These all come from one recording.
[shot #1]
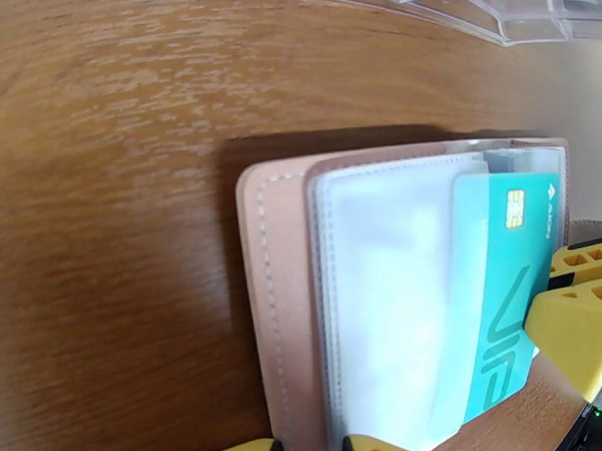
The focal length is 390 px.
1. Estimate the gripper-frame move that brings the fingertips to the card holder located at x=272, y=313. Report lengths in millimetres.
11 mm to the left, 40 mm up, 3 mm forward
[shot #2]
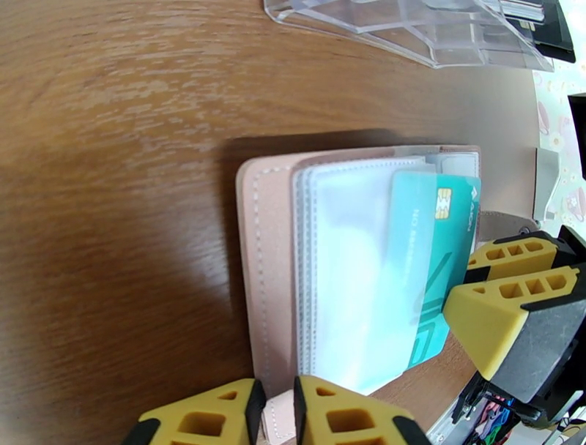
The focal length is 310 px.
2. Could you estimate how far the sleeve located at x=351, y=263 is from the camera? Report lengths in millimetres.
~86 mm
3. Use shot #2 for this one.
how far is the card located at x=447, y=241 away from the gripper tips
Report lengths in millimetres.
~77 mm
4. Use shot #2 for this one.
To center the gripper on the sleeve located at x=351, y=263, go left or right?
right
